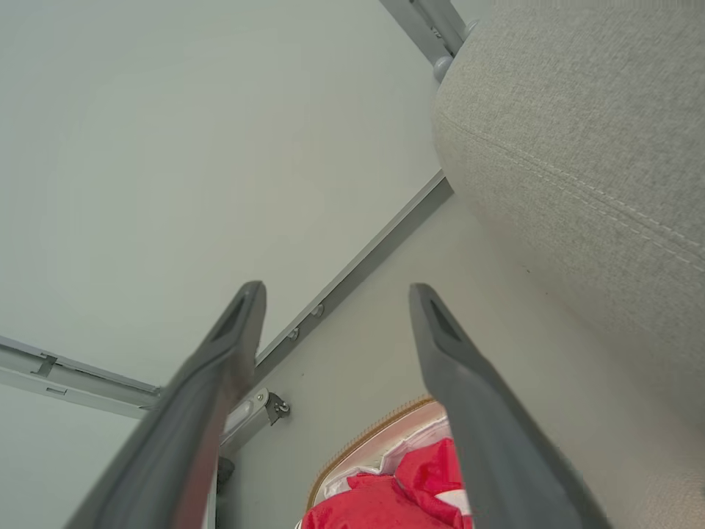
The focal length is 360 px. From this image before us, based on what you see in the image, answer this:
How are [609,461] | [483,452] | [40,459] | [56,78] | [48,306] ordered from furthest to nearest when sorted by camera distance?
[48,306] → [40,459] → [56,78] → [609,461] → [483,452]

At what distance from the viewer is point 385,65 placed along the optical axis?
629mm

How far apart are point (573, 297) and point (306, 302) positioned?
66.7 centimetres

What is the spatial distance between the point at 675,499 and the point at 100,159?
35.03 inches

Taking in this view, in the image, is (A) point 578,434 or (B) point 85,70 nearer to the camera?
(A) point 578,434

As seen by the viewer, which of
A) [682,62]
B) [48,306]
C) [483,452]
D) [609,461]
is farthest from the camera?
[48,306]

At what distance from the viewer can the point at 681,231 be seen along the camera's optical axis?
170mm

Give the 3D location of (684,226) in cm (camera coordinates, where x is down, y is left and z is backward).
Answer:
(-1.7, -14.8, -16.8)

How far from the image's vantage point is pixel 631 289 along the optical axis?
7.87 inches

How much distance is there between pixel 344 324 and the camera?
0.89 metres

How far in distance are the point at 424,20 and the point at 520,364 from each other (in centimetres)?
55.4

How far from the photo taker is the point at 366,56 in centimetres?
61.2

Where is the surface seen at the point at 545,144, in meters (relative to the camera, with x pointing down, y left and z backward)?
(-0.076, -0.122, -0.243)

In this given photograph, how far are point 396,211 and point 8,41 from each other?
27.07 inches

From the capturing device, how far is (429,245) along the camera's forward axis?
80.3cm

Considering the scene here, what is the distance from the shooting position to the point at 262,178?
0.68 m

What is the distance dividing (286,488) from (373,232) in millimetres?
600

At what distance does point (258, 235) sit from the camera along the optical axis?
2.448 feet

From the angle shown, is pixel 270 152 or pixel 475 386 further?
pixel 270 152

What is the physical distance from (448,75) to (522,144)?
0.535ft

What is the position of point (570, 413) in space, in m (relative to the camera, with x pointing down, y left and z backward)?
(0.188, -0.277, -0.460)

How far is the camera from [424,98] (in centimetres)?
67.6

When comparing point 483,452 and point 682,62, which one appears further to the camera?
point 682,62
